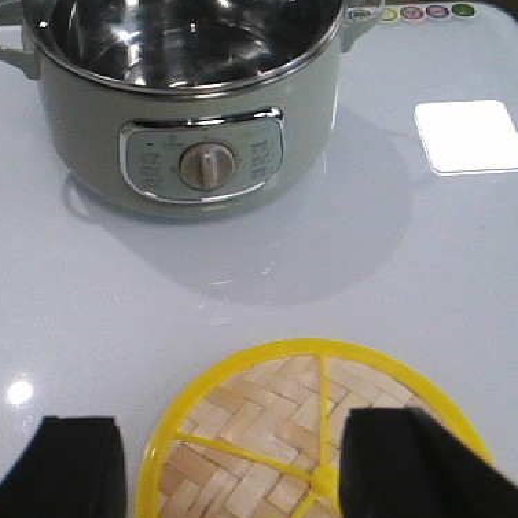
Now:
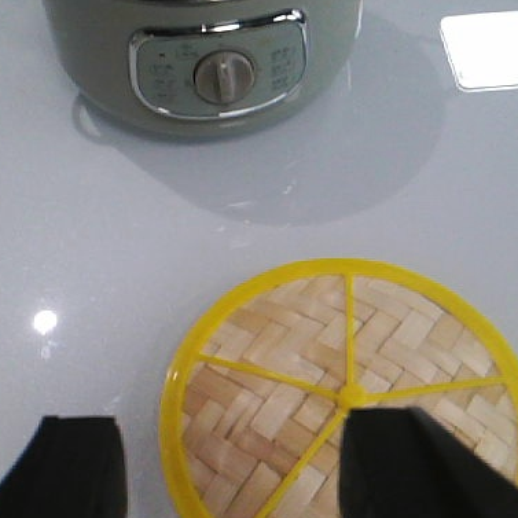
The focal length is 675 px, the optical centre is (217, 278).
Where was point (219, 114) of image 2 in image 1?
[201, 199]
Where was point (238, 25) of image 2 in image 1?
[221, 120]
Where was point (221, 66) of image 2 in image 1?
[205, 156]
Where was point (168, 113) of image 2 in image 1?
[154, 196]
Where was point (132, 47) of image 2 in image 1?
[122, 136]
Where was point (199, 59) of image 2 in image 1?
[185, 149]
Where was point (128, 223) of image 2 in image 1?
[112, 299]
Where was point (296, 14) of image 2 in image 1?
[274, 111]
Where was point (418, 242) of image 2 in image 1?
[390, 324]
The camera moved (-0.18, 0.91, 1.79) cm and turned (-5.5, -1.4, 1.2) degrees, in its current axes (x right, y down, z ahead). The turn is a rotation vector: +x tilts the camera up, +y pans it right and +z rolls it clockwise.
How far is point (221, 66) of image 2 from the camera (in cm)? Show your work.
Match in image 1: (205, 156)
Lens distortion: small
Without the rotation = (205, 156) rotated by (5.5, 1.4, -1.2) degrees = (218, 88)
Parallax in y = 88 - 66 = 22 px
Pixels from centre = 88 - 278 = -190 px
Depth = (focal length * move down - pixels from centre * move ahead) / parallax = (675 * 0.91 - (-190) * 1.79) / 22 = (614.25 - (-340.1)) / 22 = 954.35 / 22 = 43.4 cm
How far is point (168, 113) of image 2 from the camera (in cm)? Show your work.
Match in image 1: (154, 196)
Lens distortion: small
Without the rotation = (154, 196) rotated by (5.5, 1.4, -1.2) degrees = (167, 131)
Parallax in y = 131 - 113 = 18 px
Pixels from centre = 131 - 278 = -147 px
Depth = (focal length * move down - pixels from centre * move ahead) / parallax = (675 * 0.91 - (-147) * 1.79) / 18 = (614.25 - (-263.13)) / 18 = 877.38 / 18 = 48.7 cm
